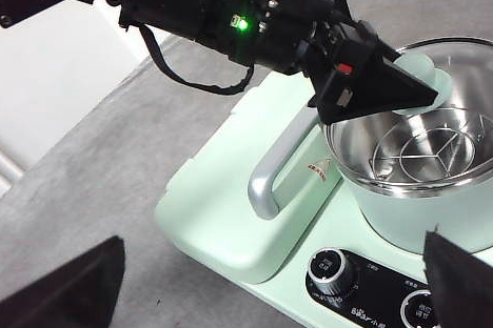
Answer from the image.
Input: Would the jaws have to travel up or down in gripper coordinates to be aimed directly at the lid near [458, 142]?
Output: down
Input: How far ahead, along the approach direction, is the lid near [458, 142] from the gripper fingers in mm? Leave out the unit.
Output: 255
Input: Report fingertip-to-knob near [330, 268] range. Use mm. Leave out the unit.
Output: 274
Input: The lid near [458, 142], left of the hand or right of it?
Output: right
